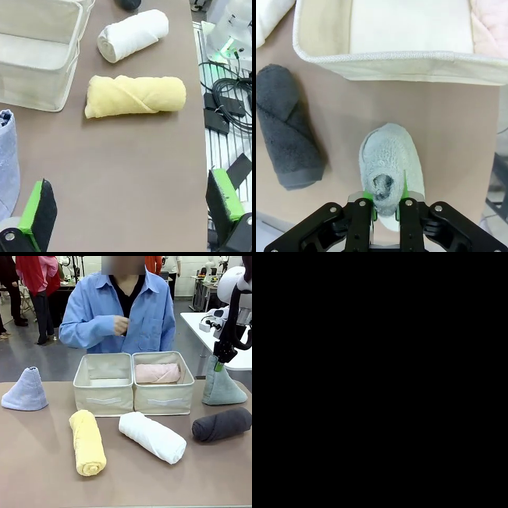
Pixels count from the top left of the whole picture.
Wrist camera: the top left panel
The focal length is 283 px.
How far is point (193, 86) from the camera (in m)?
0.717
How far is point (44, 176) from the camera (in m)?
0.519
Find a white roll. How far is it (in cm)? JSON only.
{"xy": [132, 36], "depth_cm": 69.1}
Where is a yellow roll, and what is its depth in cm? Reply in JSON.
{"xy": [134, 97], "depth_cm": 57.8}
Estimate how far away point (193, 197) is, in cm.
53.8
